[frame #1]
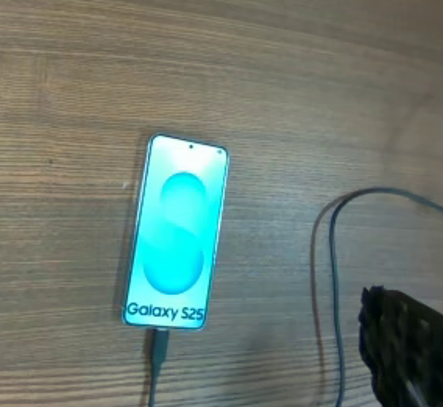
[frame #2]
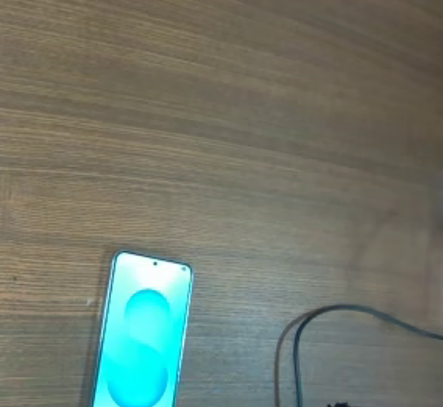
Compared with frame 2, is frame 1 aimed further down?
Yes
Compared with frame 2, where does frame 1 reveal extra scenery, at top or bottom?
Bottom
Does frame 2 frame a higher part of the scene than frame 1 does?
Yes
